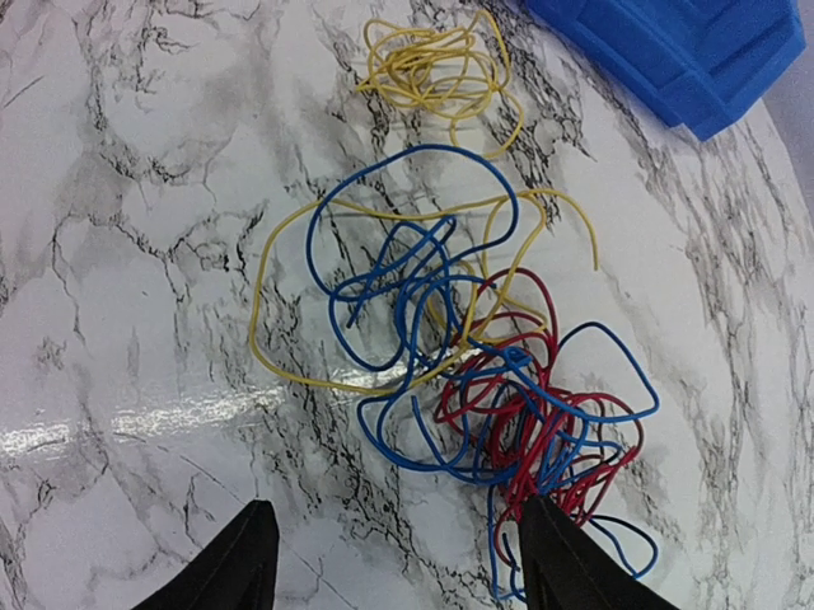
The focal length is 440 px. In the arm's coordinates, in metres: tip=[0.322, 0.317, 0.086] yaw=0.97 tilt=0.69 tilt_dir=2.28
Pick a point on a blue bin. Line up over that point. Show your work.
Blue bin: pixel (707, 41)
Where the gripper would land: (360, 470)
Offset right in the picture ≈ 0.277 m
Offset up in the picture ≈ 0.295 m
Picture right, in the arm's axes = (cos(yaw), sin(yaw)) = (cos(0.97), sin(0.97)) = (0.565, 0.825)
Picture up, in the arm's axes = (-sin(yaw), cos(yaw)) = (-0.825, 0.565)
Move = offset right * picture right + offset up * picture up = 0.277 * (0.565, 0.825) + 0.295 * (-0.825, 0.565) = (-0.087, 0.395) m
Target = tip + move = (0.322, 0.317) + (-0.087, 0.395) = (0.235, 0.712) m
Length of the move = sqrt((-0.087)^2 + 0.395^2) = 0.404 m
Already lined up (within 0.02 m)? 0.404 >= 0.02, so no
